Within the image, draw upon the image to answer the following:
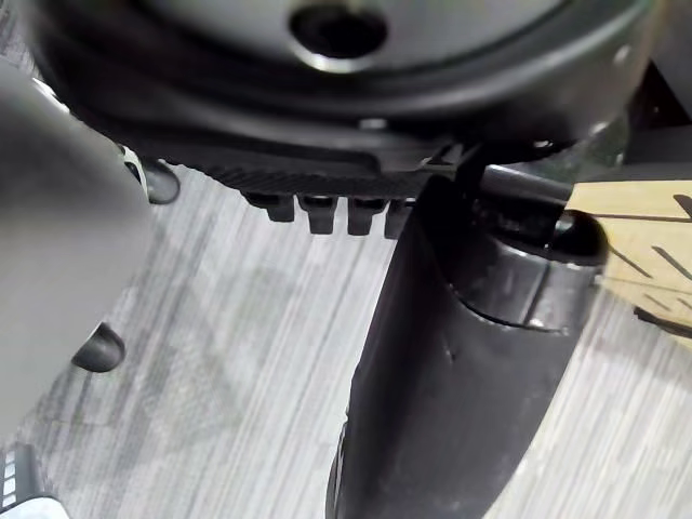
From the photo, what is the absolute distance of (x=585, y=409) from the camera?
0.896 meters

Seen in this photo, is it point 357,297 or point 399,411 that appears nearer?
point 399,411

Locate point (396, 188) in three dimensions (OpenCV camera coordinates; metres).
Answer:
(0.010, -0.025, 0.090)

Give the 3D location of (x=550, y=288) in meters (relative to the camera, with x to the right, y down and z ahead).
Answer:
(0.027, 0.002, 0.046)

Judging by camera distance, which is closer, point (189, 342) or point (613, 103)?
point (613, 103)

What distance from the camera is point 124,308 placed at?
22.36 inches

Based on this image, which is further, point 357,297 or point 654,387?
point 654,387

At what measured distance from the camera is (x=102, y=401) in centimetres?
59.4

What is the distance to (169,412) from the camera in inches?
25.15

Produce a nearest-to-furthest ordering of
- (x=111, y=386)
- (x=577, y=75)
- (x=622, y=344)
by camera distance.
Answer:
1. (x=577, y=75)
2. (x=111, y=386)
3. (x=622, y=344)

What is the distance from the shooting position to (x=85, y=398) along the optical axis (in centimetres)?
58.3

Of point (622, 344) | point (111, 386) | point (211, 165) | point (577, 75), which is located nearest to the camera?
point (577, 75)

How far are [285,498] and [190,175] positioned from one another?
29.65 inches

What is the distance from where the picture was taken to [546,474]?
0.907 meters

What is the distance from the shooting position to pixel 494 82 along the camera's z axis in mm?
41

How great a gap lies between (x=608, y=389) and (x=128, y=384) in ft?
3.843

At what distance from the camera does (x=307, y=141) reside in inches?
1.97

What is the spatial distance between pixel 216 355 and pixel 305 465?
1.181 feet

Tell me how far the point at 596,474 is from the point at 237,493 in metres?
1.026

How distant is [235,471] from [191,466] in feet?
0.299

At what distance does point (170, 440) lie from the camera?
65.3 centimetres

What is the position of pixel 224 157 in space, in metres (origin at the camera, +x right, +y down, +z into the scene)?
(-0.024, -0.021, 0.057)

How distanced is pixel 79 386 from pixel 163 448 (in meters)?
0.199
